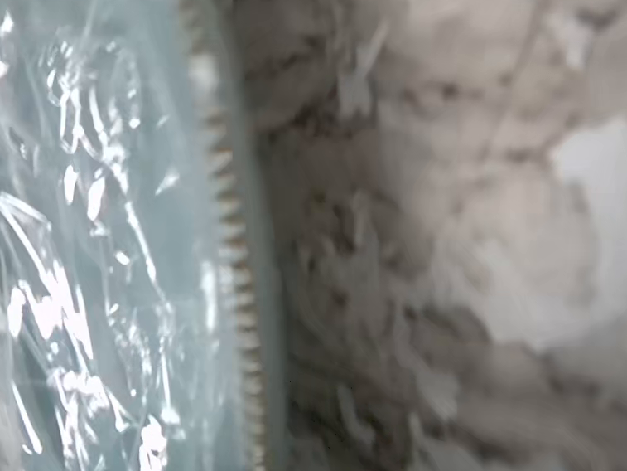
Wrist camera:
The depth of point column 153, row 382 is 4.8 in.
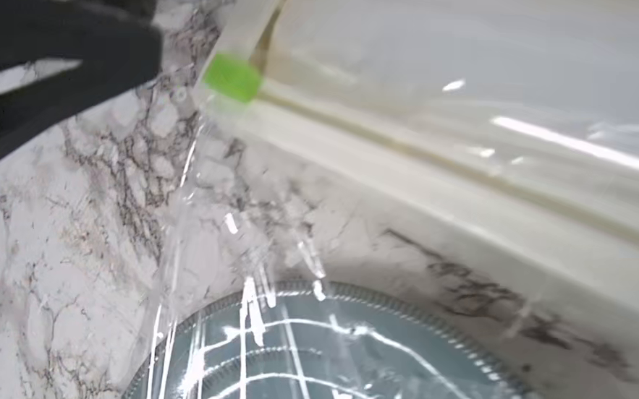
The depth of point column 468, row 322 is 7.9 in.
